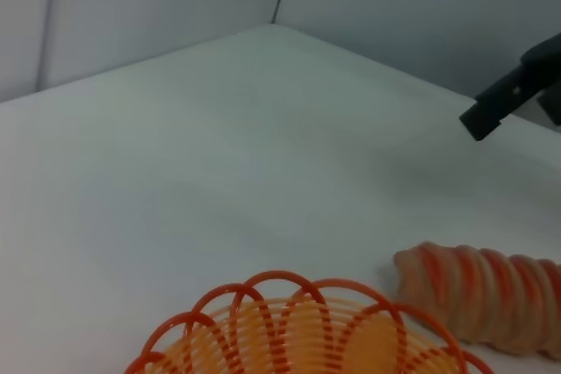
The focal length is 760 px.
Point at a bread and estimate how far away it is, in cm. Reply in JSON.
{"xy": [517, 301], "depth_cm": 38.5}
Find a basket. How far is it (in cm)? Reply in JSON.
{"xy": [318, 373], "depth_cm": 32.5}
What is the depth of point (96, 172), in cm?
46.9
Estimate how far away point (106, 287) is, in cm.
37.4
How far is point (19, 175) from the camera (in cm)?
44.5
